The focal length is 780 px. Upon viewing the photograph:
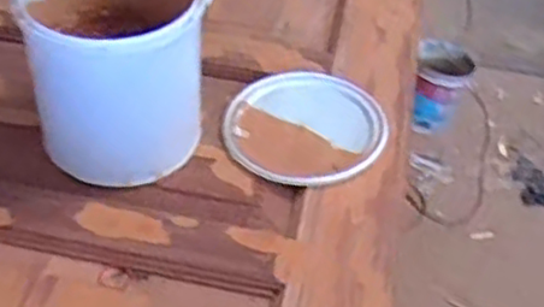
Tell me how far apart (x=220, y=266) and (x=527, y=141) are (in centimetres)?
172.6

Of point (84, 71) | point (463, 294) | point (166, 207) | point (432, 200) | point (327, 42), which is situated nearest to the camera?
point (84, 71)

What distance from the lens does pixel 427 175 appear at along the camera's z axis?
2125mm

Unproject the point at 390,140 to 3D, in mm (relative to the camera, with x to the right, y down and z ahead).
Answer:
(135, -15, 910)

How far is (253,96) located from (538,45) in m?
1.952

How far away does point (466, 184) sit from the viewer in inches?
84.16

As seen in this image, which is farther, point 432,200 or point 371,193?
point 432,200

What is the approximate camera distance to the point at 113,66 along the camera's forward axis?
0.716m

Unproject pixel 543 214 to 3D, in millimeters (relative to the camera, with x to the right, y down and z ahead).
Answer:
(713, 163, 2117)

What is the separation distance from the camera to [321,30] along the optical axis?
1043mm

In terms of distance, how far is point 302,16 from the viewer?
106.0 centimetres

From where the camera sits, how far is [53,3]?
0.841 metres

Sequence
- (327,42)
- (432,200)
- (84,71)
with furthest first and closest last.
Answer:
(432,200)
(327,42)
(84,71)

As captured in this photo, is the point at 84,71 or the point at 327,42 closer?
the point at 84,71

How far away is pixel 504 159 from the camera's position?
2236 millimetres

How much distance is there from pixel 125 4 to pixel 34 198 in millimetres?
232

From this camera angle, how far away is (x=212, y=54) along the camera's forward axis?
0.979 m

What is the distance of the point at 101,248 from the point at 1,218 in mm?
112

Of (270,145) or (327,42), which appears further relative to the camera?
(327,42)

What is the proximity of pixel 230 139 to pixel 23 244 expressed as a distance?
0.844 feet

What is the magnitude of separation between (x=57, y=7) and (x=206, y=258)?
0.324m

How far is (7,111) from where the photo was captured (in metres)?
0.908

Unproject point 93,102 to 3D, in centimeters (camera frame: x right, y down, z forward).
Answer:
(-17.3, -4.9, 74.6)
